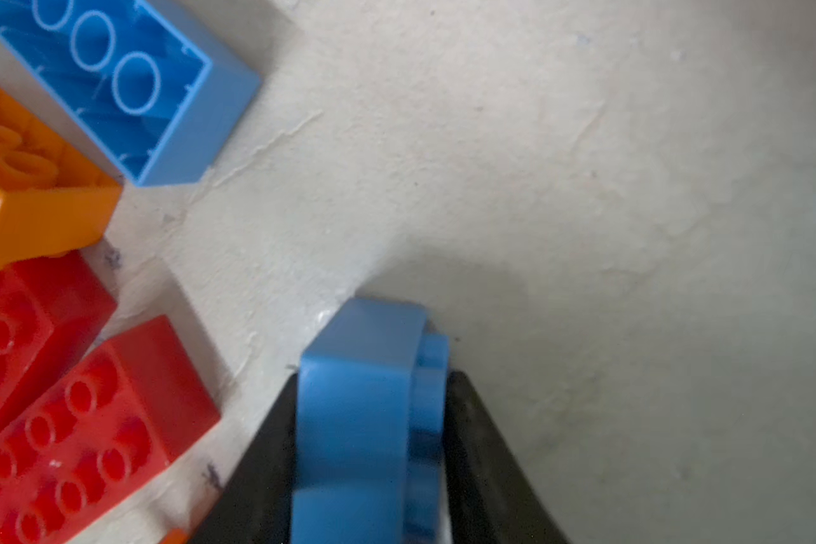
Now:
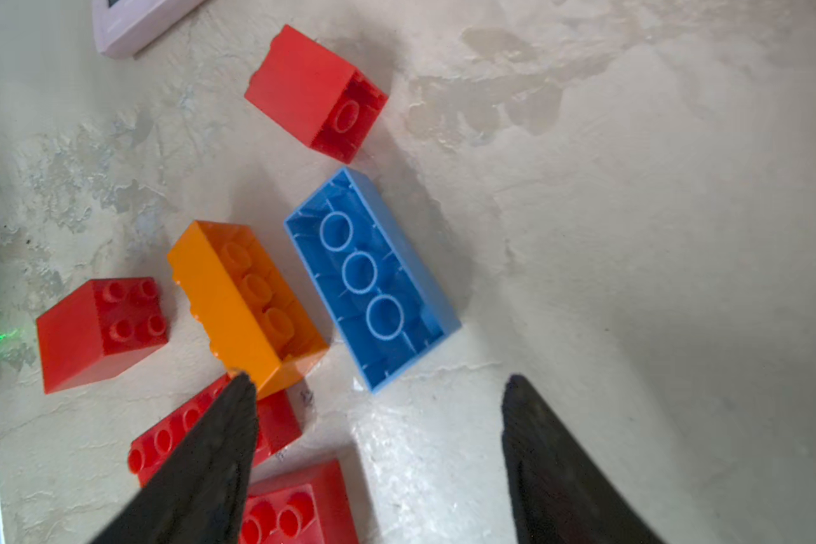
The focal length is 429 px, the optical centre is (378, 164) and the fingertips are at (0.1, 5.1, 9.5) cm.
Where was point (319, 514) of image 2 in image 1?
[130, 377]
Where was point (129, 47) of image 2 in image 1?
out of view
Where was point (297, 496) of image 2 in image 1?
[94, 363]
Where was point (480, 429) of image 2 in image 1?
[316, 201]
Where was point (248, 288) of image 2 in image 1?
out of view
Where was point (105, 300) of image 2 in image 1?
out of view
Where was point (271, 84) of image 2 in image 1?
out of view
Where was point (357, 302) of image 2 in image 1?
[99, 80]
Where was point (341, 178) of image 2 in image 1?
out of view
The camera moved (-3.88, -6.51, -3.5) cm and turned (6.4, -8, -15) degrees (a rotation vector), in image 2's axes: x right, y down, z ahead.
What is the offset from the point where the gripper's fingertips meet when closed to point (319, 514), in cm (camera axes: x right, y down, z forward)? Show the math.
Match in image 1: (130, 377)
Lens distortion: small
With the camera's turn undone = (130, 377) rotated by (-6.4, 8, 15) degrees = (143, 356)
Shift in x = 143 − 319 = -176 px
Pixels from centre = 143 − 378 = -235 px
Depth = (focal length × move right − pixels from centre × move ahead) / shift = (429 × (-3.88) − (-235) × (-3.5)) / (-176) = (-1664.52 − 822.5) / (-176) = -2487.02 / (-176) = 14.1 cm
Right of the camera ≈ -1.9 cm
Down from the camera ≈ 10.8 cm
From the fingertips = (right, down, depth) − fingertips = (-1.9, 10.8, 14.1) − (0.1, 5.1, 9.5) = (-2.0, 5.7, 4.6) cm
Would the fingertips close on that exact spot? no
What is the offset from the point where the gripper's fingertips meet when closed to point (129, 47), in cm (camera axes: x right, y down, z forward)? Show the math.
Match in image 1: out of view, so can't triangulate
Depth by eye ≈ 24.2 cm
Right of the camera ≈ -14.0 cm
Down from the camera ≈ -6.2 cm
From the fingertips = (right, down, depth) − fingertips = (-14.0, -6.2, 24.2) − (0.1, 5.1, 9.5) = (-14.1, -11.3, 14.7) cm
Would the fingertips close on that exact spot? no
